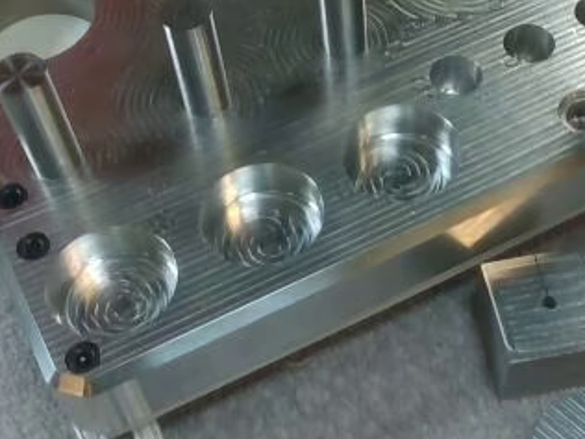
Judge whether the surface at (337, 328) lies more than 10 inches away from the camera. yes
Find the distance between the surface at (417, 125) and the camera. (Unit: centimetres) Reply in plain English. The z-distance from the camera to the surface at (417, 125) is 38.9 centimetres.
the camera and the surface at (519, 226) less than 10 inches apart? no
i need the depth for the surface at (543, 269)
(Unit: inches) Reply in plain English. Along the camera's viewing axis, the surface at (543, 269) is 15.1 inches out.
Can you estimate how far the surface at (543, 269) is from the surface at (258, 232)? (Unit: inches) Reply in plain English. The estimated distance from the surface at (543, 269) to the surface at (258, 232) is 3.9 inches.
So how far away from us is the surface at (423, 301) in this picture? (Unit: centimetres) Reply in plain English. Measured from the camera, the surface at (423, 301) is 41.3 centimetres away.
